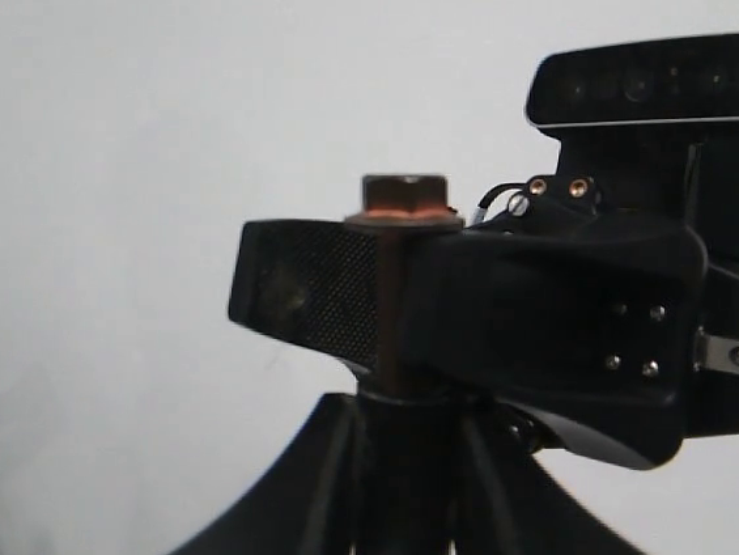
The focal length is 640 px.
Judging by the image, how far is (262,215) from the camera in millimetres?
785

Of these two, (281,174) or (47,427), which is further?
(47,427)

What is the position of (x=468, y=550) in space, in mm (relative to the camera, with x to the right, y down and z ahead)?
(15, 40, 96)

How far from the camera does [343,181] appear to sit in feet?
2.393

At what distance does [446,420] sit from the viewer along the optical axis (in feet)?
0.341

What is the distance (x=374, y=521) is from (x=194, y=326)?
0.804 metres

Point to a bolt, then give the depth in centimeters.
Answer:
(404,199), 9.9 centimeters

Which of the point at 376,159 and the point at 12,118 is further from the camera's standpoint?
the point at 12,118

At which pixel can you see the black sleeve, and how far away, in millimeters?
(404, 524), 104 millimeters

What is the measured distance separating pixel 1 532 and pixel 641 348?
50.23 inches

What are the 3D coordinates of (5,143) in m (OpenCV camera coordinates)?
(-0.531, -0.197, 0.966)

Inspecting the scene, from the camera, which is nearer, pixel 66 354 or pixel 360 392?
pixel 360 392

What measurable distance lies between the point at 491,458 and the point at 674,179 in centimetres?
12.0

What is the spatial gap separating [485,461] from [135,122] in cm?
86.3

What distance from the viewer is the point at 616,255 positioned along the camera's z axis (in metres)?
0.125

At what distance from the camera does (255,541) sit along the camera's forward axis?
7.2cm

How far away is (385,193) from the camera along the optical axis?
99mm

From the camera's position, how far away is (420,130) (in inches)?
26.87

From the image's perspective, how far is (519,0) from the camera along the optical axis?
63.0cm
